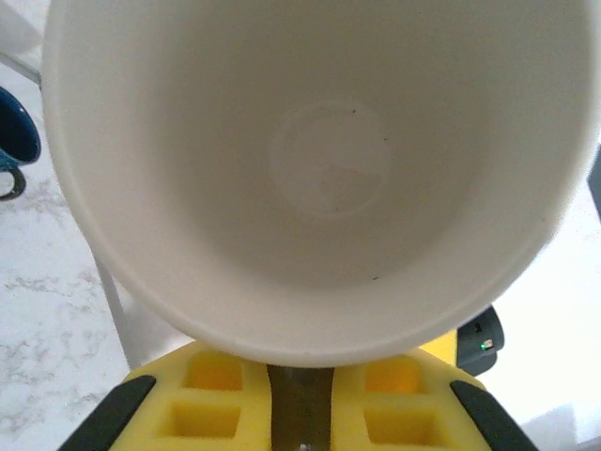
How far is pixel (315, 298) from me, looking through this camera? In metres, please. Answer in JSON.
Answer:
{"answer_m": 0.072}
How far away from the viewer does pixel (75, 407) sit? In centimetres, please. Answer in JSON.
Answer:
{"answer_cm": 46.5}
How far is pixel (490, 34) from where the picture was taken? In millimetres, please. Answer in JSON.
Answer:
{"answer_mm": 66}
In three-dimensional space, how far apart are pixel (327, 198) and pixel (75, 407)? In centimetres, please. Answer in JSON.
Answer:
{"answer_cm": 50.9}
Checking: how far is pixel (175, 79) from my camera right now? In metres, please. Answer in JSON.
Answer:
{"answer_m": 0.087}
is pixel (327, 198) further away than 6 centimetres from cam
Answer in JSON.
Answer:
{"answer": true}
